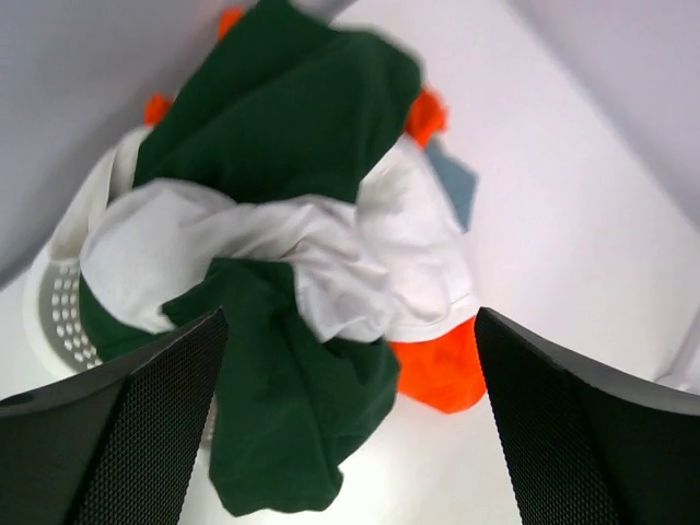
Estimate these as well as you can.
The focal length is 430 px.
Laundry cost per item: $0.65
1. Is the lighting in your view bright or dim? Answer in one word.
Bright
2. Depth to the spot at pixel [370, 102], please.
30 cm.
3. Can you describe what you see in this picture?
A pile of crumpled green, white and orange cloths, with a bit of blue-grey fabric, sits in and spills over a white perforated basket on a pale surface, with two dark gripper fingers in the foreground.
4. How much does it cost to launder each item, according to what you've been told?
It costs $0.65 per item.
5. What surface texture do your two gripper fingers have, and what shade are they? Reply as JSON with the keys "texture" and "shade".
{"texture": "fine ridged or dotted grid", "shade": "dark"}
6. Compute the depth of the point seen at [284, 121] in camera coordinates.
30 cm.
